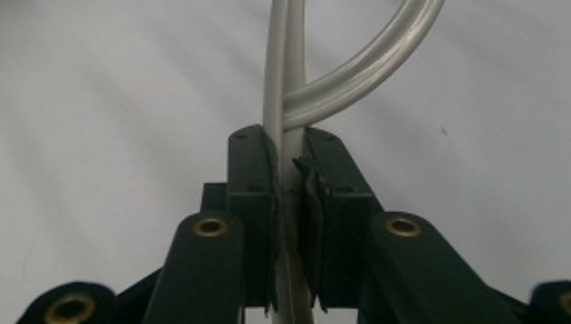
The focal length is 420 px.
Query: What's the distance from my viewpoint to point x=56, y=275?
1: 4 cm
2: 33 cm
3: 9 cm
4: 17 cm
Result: 4
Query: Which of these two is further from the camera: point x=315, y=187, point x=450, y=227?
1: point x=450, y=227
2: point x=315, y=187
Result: 1
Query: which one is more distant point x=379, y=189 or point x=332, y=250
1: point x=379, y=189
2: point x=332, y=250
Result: 1
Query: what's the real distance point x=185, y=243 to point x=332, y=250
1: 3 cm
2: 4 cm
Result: 1
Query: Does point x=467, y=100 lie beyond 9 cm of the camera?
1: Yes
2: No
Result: 1
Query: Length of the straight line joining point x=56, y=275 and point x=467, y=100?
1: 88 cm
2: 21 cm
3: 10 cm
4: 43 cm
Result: 2
